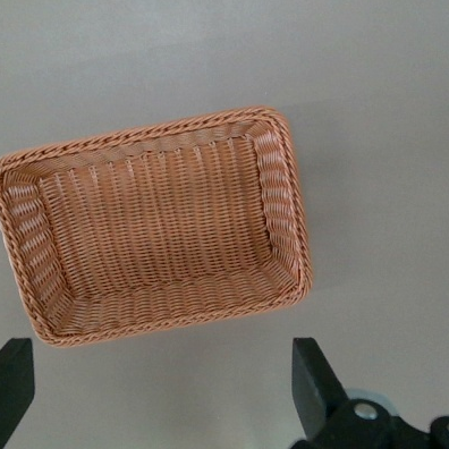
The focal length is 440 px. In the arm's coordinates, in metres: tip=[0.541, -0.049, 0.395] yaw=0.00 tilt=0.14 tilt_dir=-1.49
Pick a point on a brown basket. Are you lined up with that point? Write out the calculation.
Brown basket: pixel (159, 227)
Spot straight below the gripper: (179, 160)
Offset right in the image ≈ -0.029 m
Offset up in the image ≈ -0.086 m
Image right, in the arm's axes = (cos(yaw), sin(yaw)) = (cos(0.00), sin(0.00)) = (1.000, 0.000)
Image up, in the arm's axes = (-sin(yaw), cos(yaw)) = (0.000, 1.000)
Move = offset right · image right + offset up · image up = -0.029 · (1.000, 0.000) + (-0.086) · (0.000, 1.000) = (-0.029, -0.086) m
Target = tip + move = (0.541, -0.049) + (-0.029, -0.086) = (0.512, -0.135) m
Distance to move = √((-0.029)² + (-0.086)²) = 0.091 m
Lined up (within 0.02 m)? 0.091 ≥ 0.02, so no
